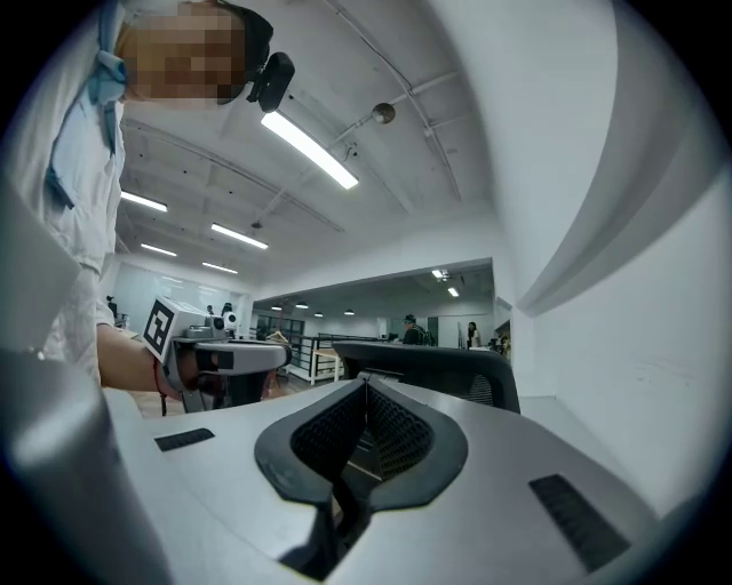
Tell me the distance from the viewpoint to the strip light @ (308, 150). Approx. 135 cm
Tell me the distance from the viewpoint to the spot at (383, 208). Approx. 285 cm
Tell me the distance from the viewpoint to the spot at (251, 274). Approx. 602 cm
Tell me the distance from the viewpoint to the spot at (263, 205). Approx. 304 cm
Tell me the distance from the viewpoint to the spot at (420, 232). Approx. 251 cm
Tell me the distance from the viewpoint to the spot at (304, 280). Approx. 422 cm
